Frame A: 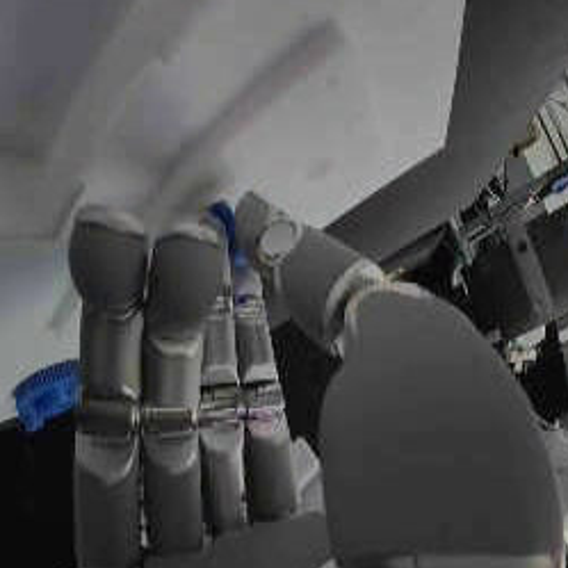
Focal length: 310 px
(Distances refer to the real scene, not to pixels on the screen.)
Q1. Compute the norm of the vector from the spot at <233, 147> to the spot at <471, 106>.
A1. 16cm

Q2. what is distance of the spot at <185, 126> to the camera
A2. 9cm

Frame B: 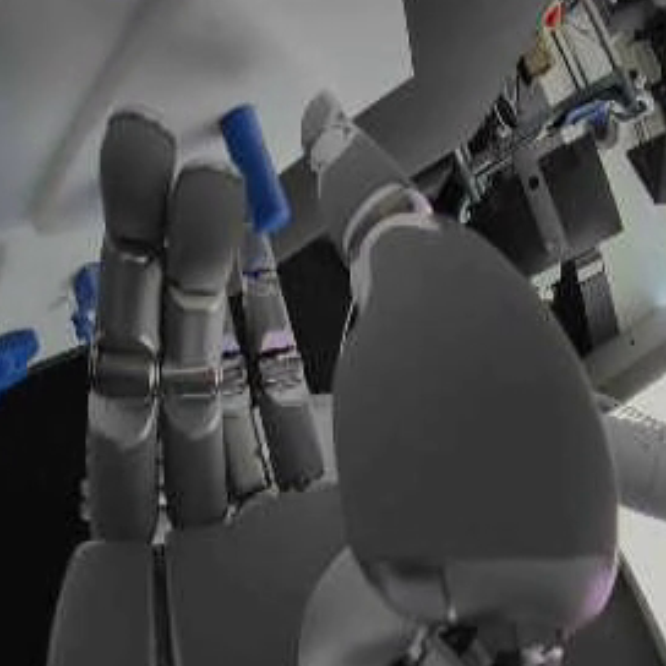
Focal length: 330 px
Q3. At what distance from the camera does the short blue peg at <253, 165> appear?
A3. 12cm

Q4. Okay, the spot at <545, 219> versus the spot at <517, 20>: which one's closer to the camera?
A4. the spot at <517, 20>

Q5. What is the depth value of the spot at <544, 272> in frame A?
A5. 83cm

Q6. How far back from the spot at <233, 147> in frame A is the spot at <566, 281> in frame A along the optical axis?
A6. 67cm

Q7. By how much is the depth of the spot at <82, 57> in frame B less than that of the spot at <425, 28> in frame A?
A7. 4cm

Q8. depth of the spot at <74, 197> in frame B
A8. 11cm

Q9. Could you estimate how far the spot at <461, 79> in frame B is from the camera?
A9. 24cm

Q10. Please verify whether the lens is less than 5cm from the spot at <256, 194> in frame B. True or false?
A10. false

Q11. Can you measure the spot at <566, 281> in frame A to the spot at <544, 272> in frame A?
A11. 9cm

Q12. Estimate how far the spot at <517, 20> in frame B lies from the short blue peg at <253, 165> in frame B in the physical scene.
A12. 21cm

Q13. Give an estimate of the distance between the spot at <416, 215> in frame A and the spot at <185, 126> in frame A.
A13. 37cm

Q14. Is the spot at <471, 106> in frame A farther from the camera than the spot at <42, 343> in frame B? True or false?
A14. false

